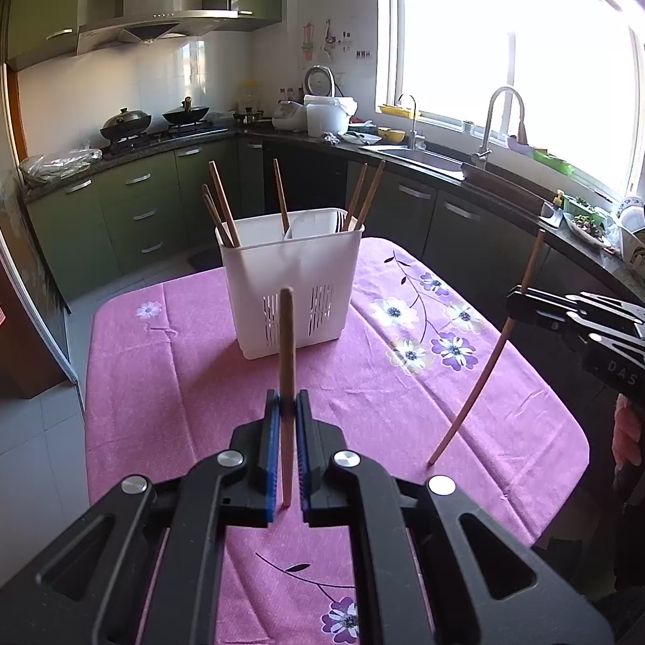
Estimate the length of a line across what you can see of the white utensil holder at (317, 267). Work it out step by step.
Real size: about 13.6 cm
Edges: (229, 292), (355, 267)
Size in the image = sqrt((355 - 229)^2 + (292 - 267)^2) = 128 px
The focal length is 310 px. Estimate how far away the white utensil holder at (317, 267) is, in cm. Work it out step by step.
Depth = focal length * real size / size in the image = 310 * 13.6 / 128 = 32.9 cm
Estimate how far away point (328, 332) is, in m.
0.38
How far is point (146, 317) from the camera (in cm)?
43.6
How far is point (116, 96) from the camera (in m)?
1.34
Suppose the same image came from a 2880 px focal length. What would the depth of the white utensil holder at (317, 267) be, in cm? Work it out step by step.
Depth = focal length * real size / size in the image = 2880 * 13.6 / 128 = 306.0 cm
